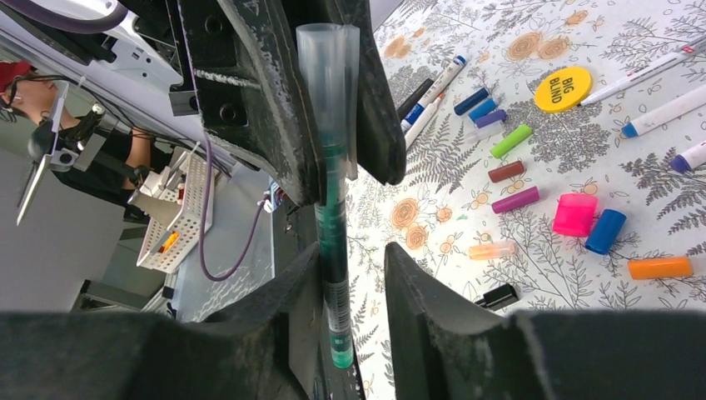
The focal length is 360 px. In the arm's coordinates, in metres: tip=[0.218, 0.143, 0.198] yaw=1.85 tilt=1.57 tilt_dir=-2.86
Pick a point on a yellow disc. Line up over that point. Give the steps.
Yellow disc: pixel (564, 87)
Where the gripper would land: (539, 354)
Gap right in the image ≈ 0.102 m
Gap up in the image ≈ 0.224 m
Image right, in the arm's axes = (cos(yaw), sin(yaw)) = (cos(1.85), sin(1.85)) = (-0.276, 0.961)
Image up, in the arm's axes = (-sin(yaw), cos(yaw)) = (-0.961, -0.276)
Move = gap right × image right + gap up × image up = 0.102 × (-0.276, 0.961) + 0.224 × (-0.961, -0.276) = (-0.243, 0.036) m
Goal = tip + move = (0.218, 0.143) + (-0.243, 0.036) = (-0.025, 0.179) m
Distance to move = √((-0.243)² + 0.036²) = 0.246 m
Lined up before moving (within 0.02 m)? 0.246 ≥ 0.02, so no
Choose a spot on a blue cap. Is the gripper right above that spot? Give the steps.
Blue cap: pixel (609, 225)
Where the gripper would land: (539, 354)
Gap right in the image ≈ 0.078 m
Gap up in the image ≈ 0.069 m
Image right, in the arm's axes = (cos(yaw), sin(yaw)) = (cos(1.85), sin(1.85)) = (-0.276, 0.961)
Image up, in the arm's axes = (-sin(yaw), cos(yaw)) = (-0.961, -0.276)
Move = gap right × image right + gap up × image up = 0.078 × (-0.276, 0.961) + 0.069 × (-0.961, -0.276) = (-0.088, 0.056) m
Goal = tip + move = (0.218, 0.143) + (-0.088, 0.056) = (0.130, 0.199) m
Distance to move = √((-0.088)² + 0.056²) = 0.104 m
Lined up (within 0.02 m)? 0.104 ≥ 0.02, so no
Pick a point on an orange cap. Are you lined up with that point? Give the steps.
Orange cap: pixel (650, 268)
Where the gripper would land: (539, 354)
Gap right in the image ≈ 0.087 m
Gap up in the image ≈ 0.033 m
Image right, in the arm's axes = (cos(yaw), sin(yaw)) = (cos(1.85), sin(1.85)) = (-0.276, 0.961)
Image up, in the arm's axes = (-sin(yaw), cos(yaw)) = (-0.961, -0.276)
Move = gap right × image right + gap up × image up = 0.087 × (-0.276, 0.961) + 0.033 × (-0.961, -0.276) = (-0.056, 0.074) m
Goal = tip + move = (0.218, 0.143) + (-0.056, 0.074) = (0.162, 0.217) m
Distance to move = √((-0.056)² + 0.074²) = 0.093 m
Lined up (within 0.02 m)? 0.093 ≥ 0.02, so no
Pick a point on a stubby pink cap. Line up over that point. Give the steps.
Stubby pink cap: pixel (572, 220)
Where the gripper would land: (539, 354)
Gap right in the image ≈ 0.058 m
Gap up in the image ≈ 0.084 m
Image right, in the arm's axes = (cos(yaw), sin(yaw)) = (cos(1.85), sin(1.85)) = (-0.276, 0.961)
Image up, in the arm's axes = (-sin(yaw), cos(yaw)) = (-0.961, -0.276)
Move = gap right × image right + gap up × image up = 0.058 × (-0.276, 0.961) + 0.084 × (-0.961, -0.276) = (-0.097, 0.033) m
Goal = tip + move = (0.218, 0.143) + (-0.097, 0.033) = (0.121, 0.176) m
Distance to move = √((-0.097)² + 0.033²) = 0.102 m
Lined up before moving (within 0.02 m)? 0.102 ≥ 0.02, so no
